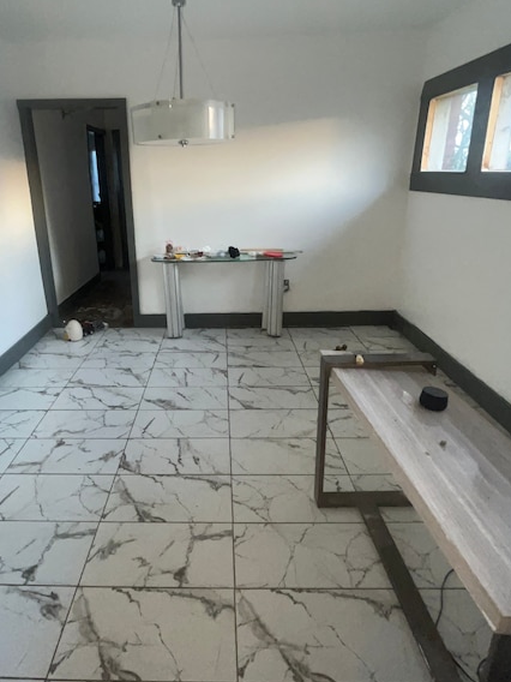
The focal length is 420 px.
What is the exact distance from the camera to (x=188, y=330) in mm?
4231

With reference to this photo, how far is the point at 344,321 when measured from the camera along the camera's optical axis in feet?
14.5

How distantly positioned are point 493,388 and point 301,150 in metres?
2.46

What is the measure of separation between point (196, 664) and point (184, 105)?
6.61ft

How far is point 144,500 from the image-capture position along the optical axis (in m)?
2.10

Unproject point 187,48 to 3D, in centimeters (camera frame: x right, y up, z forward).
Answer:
(-58, 249, 334)

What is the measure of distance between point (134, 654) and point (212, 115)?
79.0 inches

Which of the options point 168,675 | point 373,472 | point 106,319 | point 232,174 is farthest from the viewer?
point 106,319

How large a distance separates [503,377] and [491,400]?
182 mm

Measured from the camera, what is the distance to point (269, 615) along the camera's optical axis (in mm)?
1644

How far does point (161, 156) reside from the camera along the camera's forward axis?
3.64m

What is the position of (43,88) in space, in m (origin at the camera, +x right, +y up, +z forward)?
(-1.87, 2.24, 3.36)

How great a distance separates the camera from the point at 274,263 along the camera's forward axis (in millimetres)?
3893

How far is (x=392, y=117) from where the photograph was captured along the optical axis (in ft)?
12.3

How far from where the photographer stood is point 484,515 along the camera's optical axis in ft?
3.91

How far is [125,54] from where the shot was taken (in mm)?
3326

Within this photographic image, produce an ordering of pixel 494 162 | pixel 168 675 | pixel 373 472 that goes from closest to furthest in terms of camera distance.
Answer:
pixel 168 675, pixel 373 472, pixel 494 162

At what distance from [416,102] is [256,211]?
5.48 ft

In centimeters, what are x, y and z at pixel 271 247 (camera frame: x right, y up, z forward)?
(14, 92, 407)

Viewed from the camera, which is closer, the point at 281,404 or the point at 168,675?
the point at 168,675

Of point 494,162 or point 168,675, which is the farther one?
point 494,162

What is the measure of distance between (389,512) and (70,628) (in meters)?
1.47

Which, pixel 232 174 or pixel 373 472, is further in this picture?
pixel 232 174
